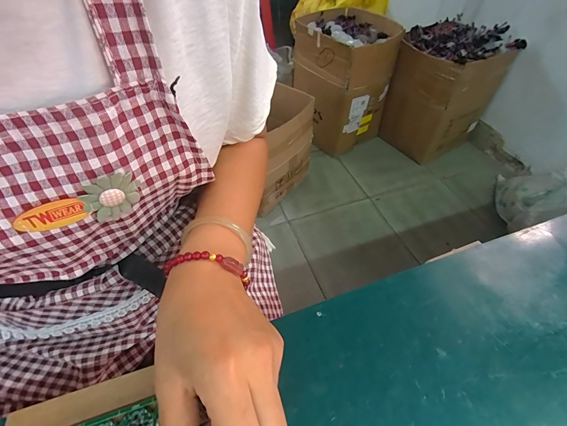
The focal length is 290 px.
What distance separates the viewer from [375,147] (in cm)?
159.5

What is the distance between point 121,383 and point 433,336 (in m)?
0.248

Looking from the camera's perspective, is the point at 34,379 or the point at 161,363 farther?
the point at 34,379

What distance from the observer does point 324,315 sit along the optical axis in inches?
9.83

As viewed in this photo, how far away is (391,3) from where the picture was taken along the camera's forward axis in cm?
154.6

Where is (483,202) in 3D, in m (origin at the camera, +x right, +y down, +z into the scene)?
(0.904, -0.046, 1.283)

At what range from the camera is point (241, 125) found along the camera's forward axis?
0.974 ft

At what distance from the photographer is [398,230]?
1.174 meters

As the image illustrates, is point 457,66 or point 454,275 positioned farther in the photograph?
point 457,66

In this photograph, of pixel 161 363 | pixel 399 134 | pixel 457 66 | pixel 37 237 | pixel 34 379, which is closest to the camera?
pixel 161 363

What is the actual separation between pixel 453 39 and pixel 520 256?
126.9 cm

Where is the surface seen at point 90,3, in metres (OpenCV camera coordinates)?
(-0.098, -0.107, 0.152)

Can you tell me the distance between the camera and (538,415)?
0.206 m

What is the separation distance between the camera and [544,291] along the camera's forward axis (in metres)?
0.264

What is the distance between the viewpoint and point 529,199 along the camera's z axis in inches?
42.28

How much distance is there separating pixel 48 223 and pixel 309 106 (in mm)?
954

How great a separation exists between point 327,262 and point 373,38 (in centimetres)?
98.4

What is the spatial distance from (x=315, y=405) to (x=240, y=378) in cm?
9.8

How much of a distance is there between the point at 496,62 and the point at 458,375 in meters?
1.374

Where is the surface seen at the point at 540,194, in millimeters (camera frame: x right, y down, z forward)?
(951, -68, 1042)

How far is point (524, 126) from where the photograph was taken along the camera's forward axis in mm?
1252

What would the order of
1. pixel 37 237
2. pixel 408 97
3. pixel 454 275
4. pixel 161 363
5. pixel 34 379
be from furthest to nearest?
pixel 408 97 > pixel 34 379 > pixel 454 275 > pixel 37 237 > pixel 161 363

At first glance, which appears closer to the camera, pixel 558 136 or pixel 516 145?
pixel 558 136
